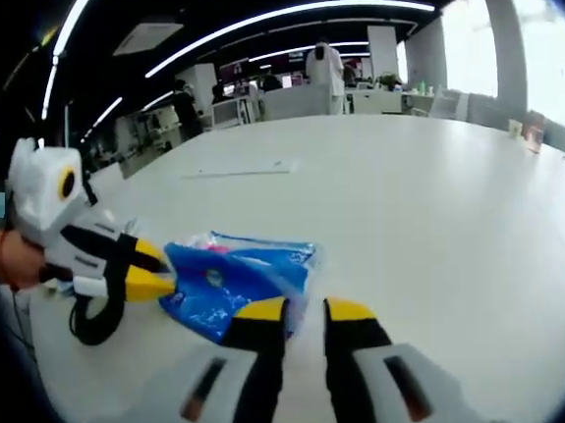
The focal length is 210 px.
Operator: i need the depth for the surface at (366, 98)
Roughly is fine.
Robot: The depth is 235 centimetres.
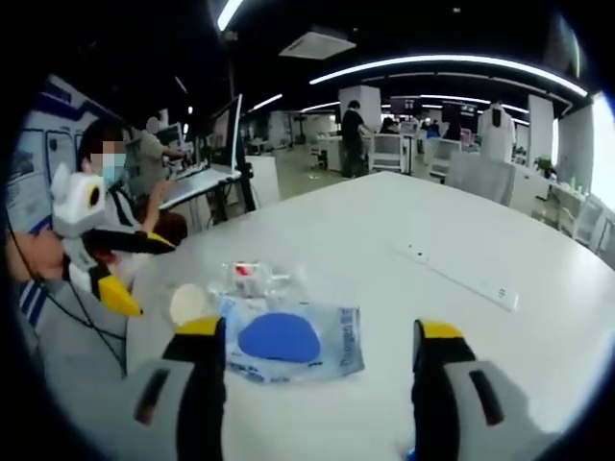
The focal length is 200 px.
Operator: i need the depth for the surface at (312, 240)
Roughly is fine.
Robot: The depth is 47 centimetres.
